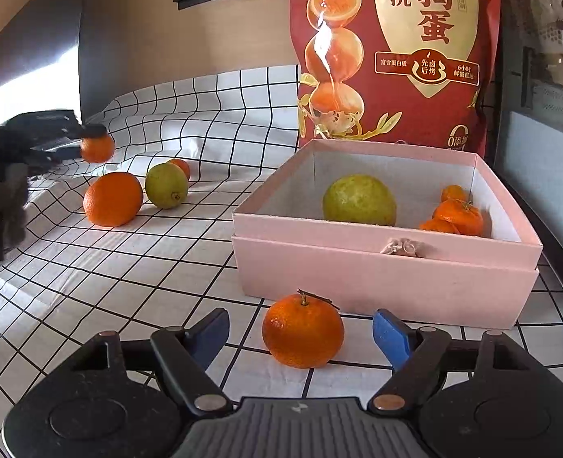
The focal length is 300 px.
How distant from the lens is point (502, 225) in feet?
0.643

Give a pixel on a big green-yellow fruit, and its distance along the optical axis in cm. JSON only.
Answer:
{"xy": [360, 199], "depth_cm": 23.5}

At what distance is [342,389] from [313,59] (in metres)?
0.357

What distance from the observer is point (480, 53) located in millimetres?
232

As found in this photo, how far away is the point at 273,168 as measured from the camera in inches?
17.75

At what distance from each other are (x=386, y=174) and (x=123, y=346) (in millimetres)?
316

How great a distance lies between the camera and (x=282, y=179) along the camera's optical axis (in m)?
0.261

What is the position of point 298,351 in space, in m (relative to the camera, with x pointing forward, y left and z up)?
(0.140, -0.008, -0.060)

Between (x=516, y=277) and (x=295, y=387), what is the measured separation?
144 millimetres

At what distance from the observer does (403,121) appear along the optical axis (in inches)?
11.90

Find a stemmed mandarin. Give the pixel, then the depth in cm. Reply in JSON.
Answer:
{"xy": [303, 330], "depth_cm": 13.4}

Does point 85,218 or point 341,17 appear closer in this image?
point 341,17

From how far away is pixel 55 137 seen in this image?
23.8cm

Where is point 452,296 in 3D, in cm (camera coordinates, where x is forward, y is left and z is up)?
(16.0, -10.3, -4.1)

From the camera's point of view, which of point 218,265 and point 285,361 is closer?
point 285,361

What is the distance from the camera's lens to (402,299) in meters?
0.174

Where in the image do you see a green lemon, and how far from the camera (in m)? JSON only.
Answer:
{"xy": [167, 186], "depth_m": 0.350}

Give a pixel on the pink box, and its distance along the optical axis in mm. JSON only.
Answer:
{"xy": [386, 276], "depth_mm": 170}

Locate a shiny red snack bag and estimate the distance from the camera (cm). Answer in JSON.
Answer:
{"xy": [394, 53], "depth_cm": 27.4}

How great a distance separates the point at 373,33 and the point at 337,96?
91mm

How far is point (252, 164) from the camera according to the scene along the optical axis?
0.449 meters

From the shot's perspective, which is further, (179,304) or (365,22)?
(365,22)
